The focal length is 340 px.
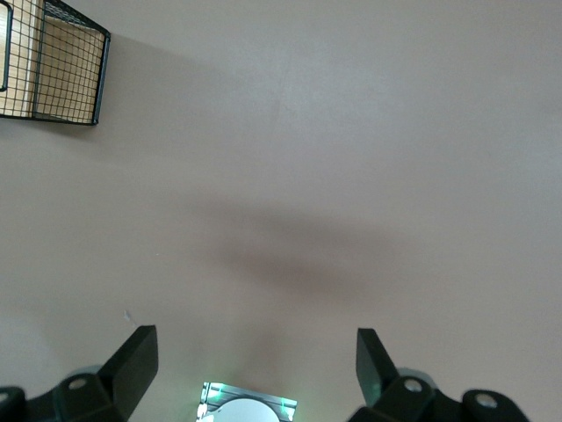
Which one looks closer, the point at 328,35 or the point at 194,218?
the point at 328,35

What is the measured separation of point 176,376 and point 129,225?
326 millimetres

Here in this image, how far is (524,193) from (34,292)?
93.7 centimetres

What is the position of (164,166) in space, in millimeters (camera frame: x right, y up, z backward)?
(-211, 81, -604)

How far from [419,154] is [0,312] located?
86.1cm

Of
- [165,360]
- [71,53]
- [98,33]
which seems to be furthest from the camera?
[165,360]

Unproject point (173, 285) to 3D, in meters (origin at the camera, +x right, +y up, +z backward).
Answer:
(-0.211, -0.140, -0.650)

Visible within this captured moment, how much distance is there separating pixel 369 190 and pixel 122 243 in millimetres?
466

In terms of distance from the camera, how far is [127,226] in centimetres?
62.9

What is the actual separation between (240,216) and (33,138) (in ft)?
1.291

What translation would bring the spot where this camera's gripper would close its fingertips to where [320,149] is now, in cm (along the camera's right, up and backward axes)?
(7.4, 16.8, -42.4)

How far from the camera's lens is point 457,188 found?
593mm

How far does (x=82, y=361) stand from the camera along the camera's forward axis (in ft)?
2.275

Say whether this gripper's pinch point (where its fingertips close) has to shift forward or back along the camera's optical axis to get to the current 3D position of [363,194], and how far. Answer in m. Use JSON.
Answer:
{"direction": "forward", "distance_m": 0.438}

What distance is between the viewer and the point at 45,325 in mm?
679

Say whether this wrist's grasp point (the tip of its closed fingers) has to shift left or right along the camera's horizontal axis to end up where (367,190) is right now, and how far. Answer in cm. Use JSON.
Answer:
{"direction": "right", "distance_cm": 15.9}

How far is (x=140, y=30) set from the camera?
0.559 metres

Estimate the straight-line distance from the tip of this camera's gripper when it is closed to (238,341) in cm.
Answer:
54.8

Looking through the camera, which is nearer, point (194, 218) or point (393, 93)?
point (393, 93)

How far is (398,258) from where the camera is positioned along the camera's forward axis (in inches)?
24.53

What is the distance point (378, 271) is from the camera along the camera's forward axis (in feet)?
2.066

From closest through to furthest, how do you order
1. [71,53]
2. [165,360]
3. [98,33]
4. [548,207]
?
[71,53], [98,33], [548,207], [165,360]

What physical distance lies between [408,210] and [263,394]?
1.536ft

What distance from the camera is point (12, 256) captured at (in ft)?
2.131

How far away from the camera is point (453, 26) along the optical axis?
0.541 m

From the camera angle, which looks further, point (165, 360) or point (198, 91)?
point (165, 360)

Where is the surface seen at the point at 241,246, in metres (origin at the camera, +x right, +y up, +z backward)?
(-0.076, -0.063, -0.629)
